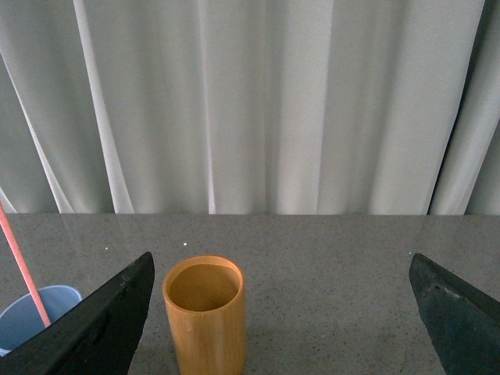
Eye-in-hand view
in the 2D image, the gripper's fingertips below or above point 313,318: above
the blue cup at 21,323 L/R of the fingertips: left
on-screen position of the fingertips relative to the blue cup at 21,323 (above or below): above
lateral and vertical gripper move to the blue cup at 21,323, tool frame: left: 24.6 centimeters / down: 20.9 centimeters
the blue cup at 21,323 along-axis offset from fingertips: 13.1 centimeters
